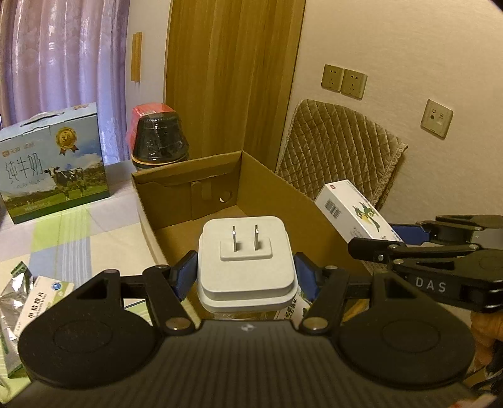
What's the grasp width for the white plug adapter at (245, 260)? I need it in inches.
2.2 inches
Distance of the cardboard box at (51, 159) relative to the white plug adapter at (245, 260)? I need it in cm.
46.7 centimetres
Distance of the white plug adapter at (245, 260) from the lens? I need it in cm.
13.2 centimetres
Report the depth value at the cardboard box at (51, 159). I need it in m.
0.347 metres
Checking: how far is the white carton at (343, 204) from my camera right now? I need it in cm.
19.8 centimetres
